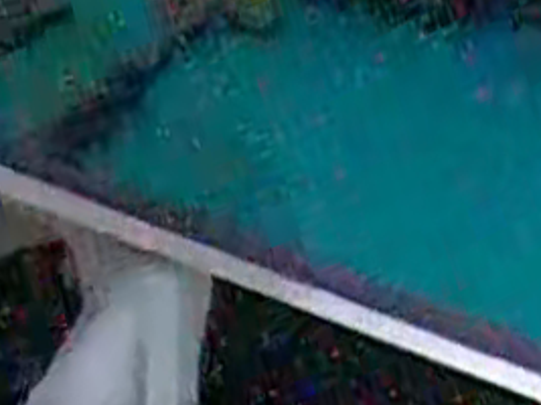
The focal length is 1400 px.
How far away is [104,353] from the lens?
132.9 centimetres

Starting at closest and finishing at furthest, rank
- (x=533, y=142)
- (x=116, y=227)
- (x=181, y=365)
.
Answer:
(x=116, y=227), (x=533, y=142), (x=181, y=365)

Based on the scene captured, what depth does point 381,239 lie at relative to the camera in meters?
0.88

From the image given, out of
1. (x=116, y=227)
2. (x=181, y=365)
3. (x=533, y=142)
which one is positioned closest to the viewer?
(x=116, y=227)

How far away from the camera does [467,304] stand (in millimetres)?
877

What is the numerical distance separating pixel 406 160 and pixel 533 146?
3.08 inches

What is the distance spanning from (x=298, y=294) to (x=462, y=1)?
0.21 m

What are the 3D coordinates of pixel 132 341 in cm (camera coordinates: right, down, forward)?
(-12.6, 12.8, 130.7)

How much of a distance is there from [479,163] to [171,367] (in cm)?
57.1

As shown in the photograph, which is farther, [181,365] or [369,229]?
[181,365]

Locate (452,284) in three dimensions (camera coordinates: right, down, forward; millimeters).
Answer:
(114, 51, 873)

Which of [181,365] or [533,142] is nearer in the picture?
[533,142]

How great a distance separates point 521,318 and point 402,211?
99 mm

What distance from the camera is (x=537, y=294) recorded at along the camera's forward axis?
876 mm

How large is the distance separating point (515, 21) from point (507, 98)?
0.192ft

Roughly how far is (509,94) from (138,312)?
57.0cm

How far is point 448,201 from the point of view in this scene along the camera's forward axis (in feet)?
2.81

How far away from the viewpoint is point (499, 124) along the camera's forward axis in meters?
0.81

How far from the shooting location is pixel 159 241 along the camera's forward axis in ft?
2.32

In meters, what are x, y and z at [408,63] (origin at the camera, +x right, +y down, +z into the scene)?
(0.079, -0.079, 0.800)

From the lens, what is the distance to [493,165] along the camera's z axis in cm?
82.9

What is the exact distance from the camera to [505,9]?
0.75 meters

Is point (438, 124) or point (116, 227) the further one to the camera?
point (438, 124)
